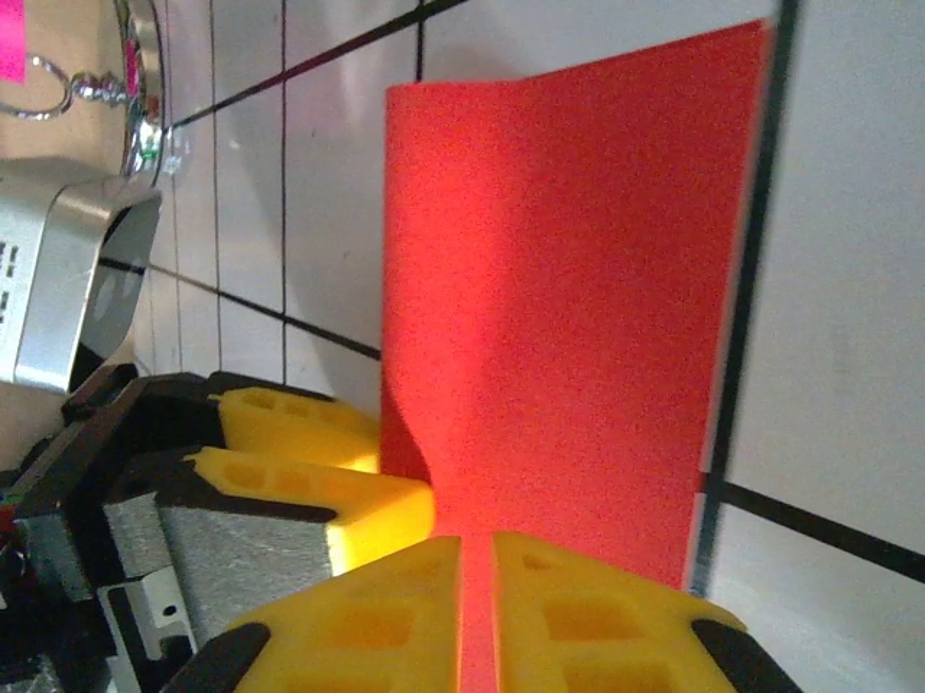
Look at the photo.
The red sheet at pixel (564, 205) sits 75 mm from the gripper's fingertips.
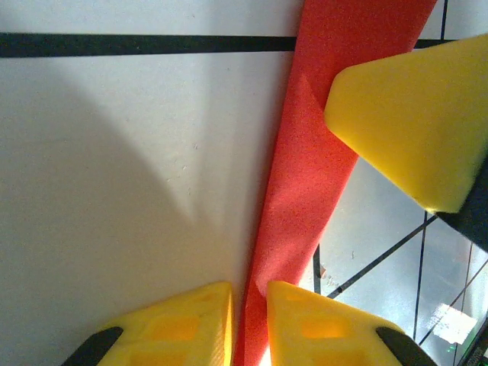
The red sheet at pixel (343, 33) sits 84 mm from the gripper's fingertips.
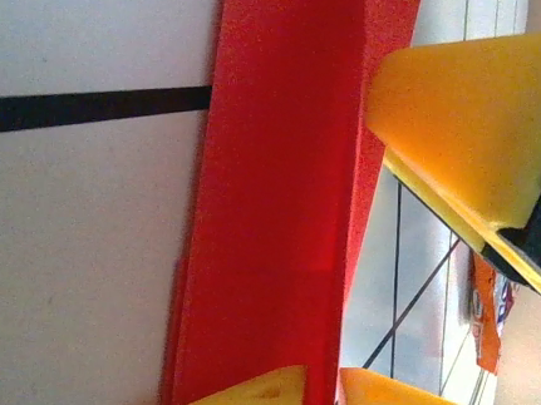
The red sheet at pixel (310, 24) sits 73 mm from the gripper's fingertips.
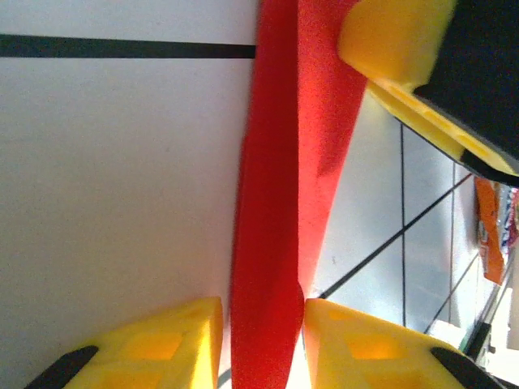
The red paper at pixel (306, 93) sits 71 mm from the gripper's fingertips.
